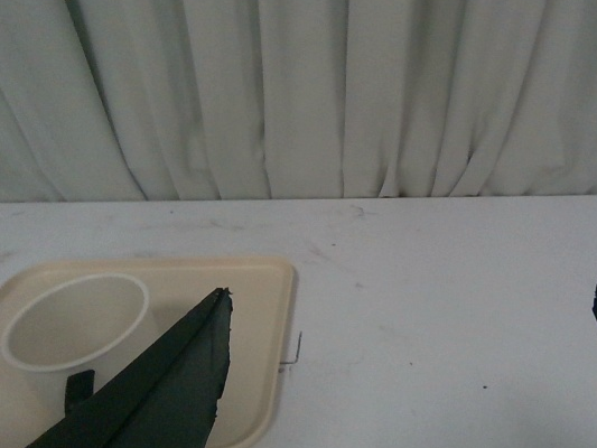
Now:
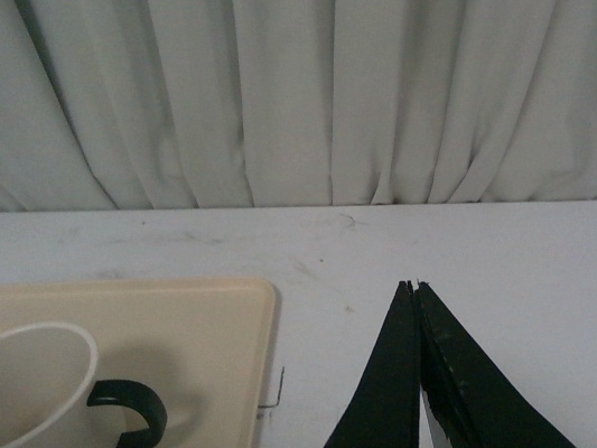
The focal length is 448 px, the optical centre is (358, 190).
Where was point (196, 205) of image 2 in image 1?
[219, 197]
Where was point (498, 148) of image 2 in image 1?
[495, 145]
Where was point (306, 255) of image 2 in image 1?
[319, 240]
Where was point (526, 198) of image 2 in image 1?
[522, 193]
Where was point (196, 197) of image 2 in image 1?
[219, 189]
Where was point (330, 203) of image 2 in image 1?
[342, 195]
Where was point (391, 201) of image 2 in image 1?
[397, 194]
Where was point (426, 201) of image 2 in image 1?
[429, 194]
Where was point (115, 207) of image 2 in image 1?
[145, 198]
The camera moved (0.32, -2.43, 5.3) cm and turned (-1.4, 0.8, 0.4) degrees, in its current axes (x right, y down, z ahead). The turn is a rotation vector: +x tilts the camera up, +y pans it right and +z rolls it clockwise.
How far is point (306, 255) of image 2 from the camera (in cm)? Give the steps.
Match in image 1: (319, 240)
Lens distortion: small
With the camera's turn undone = (319, 240) rotated by (1.4, -0.8, -0.4) degrees = (313, 229)
Shift in y = 229 - 255 = -26 px
Pixels from centre = 229 - 190 = 39 px
Depth = (focal length * move down - pixels from centre * move ahead) / shift = (448 * (-2.43) - 39 * 5.3) / (-26) = (-1088.64 - 206.7) / (-26) = -1295.34 / (-26) = 49.8 cm
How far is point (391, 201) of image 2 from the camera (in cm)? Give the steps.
Match in image 1: (397, 194)
Lens distortion: small
With the camera's turn undone = (397, 194) rotated by (1.4, -0.8, -0.4) degrees = (391, 183)
Shift in y = 183 - 201 = -18 px
Pixels from centre = 183 - 190 = -7 px
Depth = (focal length * move down - pixels from centre * move ahead) / shift = (448 * (-2.43) - (-7) * 5.3) / (-18) = (-1088.64 - (-37.1)) / (-18) = -1051.54 / (-18) = 58.4 cm
